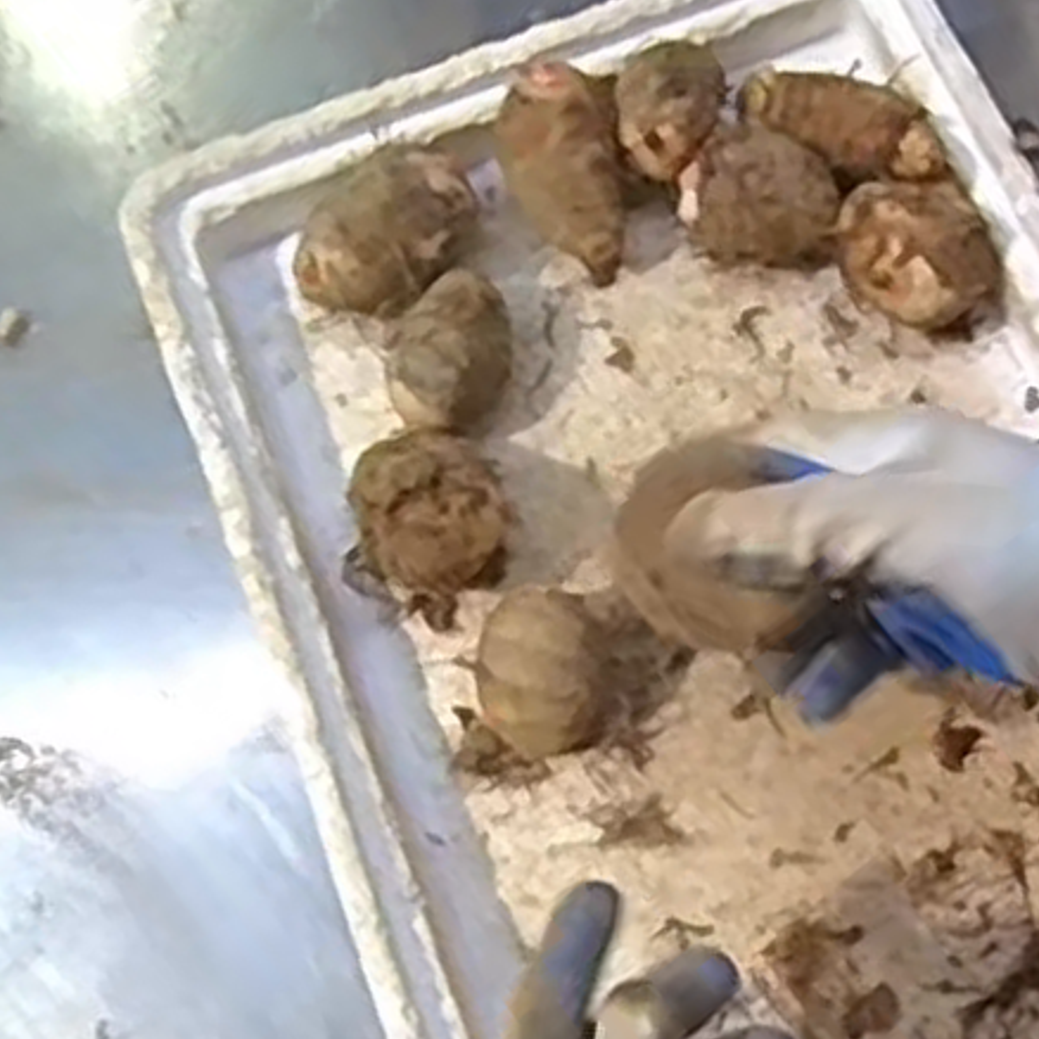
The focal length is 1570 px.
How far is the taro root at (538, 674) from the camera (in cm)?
49.8
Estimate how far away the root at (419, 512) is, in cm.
51.0
